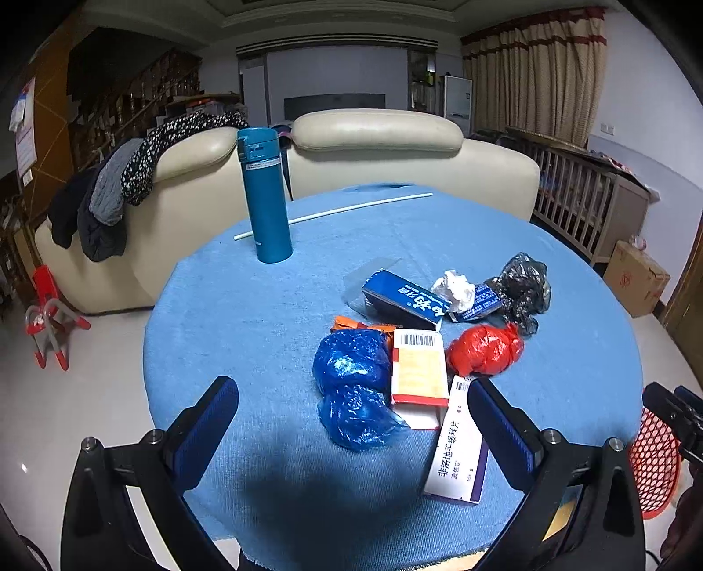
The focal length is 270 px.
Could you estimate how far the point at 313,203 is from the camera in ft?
2.200

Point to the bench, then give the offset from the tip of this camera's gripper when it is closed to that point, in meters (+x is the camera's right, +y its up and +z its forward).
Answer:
(264,316), offset (-0.112, 0.014, 0.204)

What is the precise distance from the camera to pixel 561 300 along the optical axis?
34.6cm

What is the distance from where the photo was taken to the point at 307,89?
10.954 ft

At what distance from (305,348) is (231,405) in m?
0.195

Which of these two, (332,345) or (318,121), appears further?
(318,121)

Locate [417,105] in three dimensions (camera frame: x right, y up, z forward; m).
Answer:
(1.158, 3.417, 3.713)

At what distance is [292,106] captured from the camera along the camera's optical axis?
3.502 metres

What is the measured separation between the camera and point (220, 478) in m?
0.170

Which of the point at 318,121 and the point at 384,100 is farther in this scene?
the point at 384,100

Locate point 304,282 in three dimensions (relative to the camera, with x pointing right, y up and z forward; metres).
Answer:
(-0.069, 0.027, 0.394)

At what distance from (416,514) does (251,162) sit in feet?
1.459

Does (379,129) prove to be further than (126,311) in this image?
No

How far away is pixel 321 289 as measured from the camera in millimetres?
378

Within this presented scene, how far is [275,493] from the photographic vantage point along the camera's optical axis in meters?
0.165

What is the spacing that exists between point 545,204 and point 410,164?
186.6 centimetres

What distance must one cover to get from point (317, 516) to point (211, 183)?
88.0 centimetres

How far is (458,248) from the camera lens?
0.471 metres

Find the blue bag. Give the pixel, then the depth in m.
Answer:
[352,382], 0.198 m
